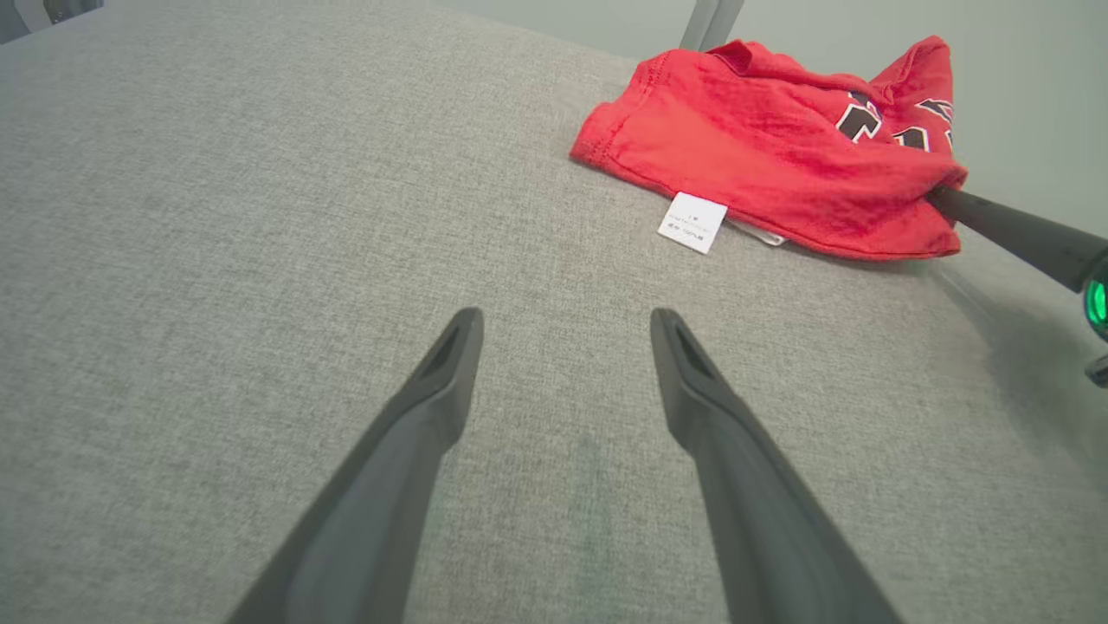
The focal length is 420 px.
- 1 centimetre wide hole, the white care label at pixel [694, 215] pass or not
(Y/N)
- N
- How far away does the garment sit from the point where this was shot, in centimeters? Spell it out.
- twenty-four centimetres
- So how far away from us is the white care label at pixel [694, 215] in this picture, in centimeters? Spell it out.
- twenty-one centimetres
